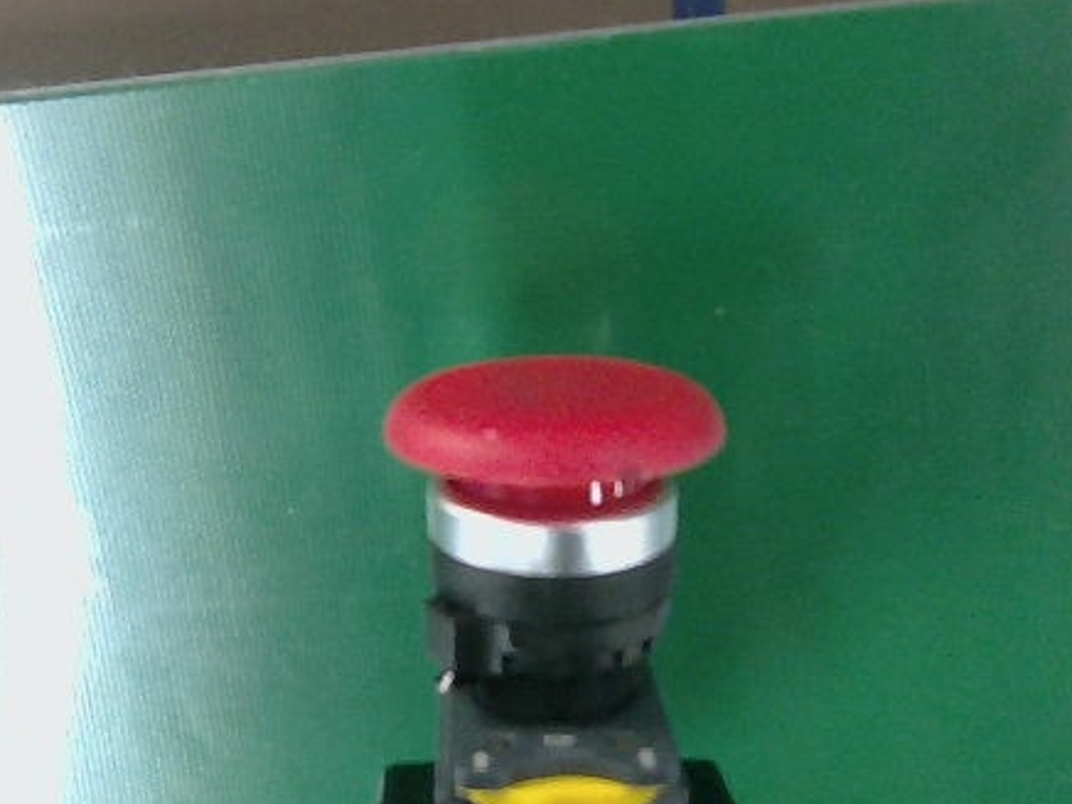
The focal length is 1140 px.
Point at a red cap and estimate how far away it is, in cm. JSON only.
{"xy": [544, 438], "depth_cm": 13.1}
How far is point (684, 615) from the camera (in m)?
0.18
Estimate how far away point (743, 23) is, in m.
0.15
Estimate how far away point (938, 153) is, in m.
0.15
